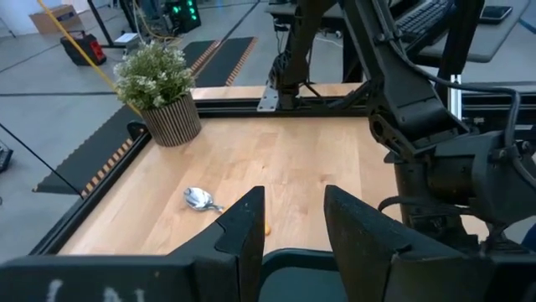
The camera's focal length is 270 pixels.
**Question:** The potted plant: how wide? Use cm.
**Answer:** 14.8 centimeters

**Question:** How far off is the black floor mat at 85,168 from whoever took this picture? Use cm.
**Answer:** 203.5 centimeters

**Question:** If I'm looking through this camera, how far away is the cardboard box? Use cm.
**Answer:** 479.8 centimeters

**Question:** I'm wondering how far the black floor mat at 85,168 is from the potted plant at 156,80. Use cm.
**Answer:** 188.2 centimeters

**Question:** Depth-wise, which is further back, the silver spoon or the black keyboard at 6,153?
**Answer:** the black keyboard

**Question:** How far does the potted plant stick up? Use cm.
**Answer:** 22.2 centimeters

